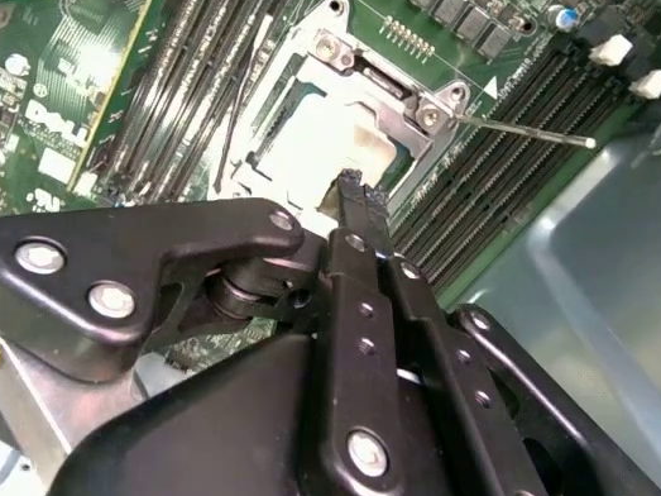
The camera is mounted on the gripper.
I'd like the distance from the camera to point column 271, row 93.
Around 7.6 inches.
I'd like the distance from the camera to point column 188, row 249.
Around 3.5 inches.
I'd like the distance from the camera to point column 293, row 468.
Around 2.5 inches.
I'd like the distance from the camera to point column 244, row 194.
Around 8.2 inches.
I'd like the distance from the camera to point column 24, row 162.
Around 8.2 inches.
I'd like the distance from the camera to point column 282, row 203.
Around 8.3 inches.
